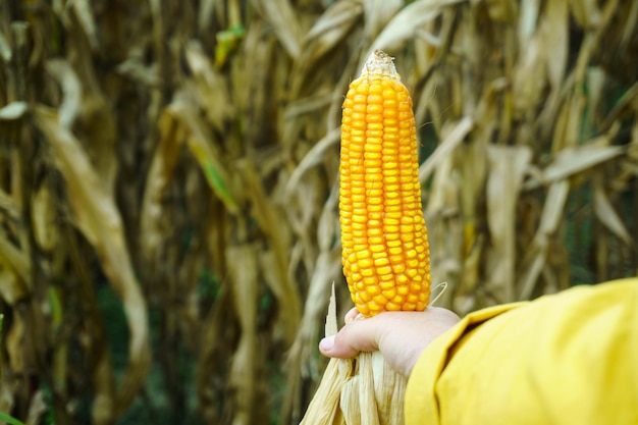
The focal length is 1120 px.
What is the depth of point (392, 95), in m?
0.75
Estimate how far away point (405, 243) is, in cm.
76.2
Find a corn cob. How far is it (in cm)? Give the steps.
Location: (382, 195)
Opposite edges: (374, 52), (388, 309)
Span in the image = √((388 - 374)² + (309 - 52)²) = 257 px
True span ≈ 17.5 cm
Depth = focal length × true span / span in the image = 1120 × 17.5 / 257 = 76.3 cm
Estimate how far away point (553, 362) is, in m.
0.60
